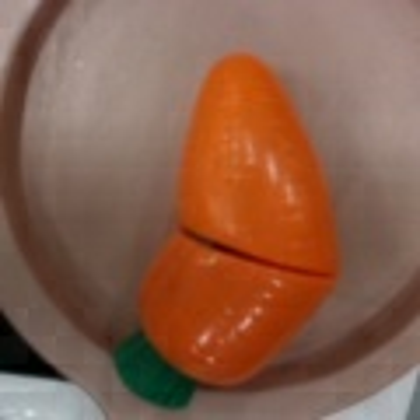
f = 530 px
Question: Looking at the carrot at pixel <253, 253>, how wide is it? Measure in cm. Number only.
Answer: 3.5

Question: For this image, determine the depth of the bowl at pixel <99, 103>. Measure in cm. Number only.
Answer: 13.4

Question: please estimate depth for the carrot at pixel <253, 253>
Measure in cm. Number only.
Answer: 11.4

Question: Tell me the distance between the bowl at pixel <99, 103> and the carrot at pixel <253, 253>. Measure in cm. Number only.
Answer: 5.6

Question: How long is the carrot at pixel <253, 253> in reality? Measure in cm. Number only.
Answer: 6.5

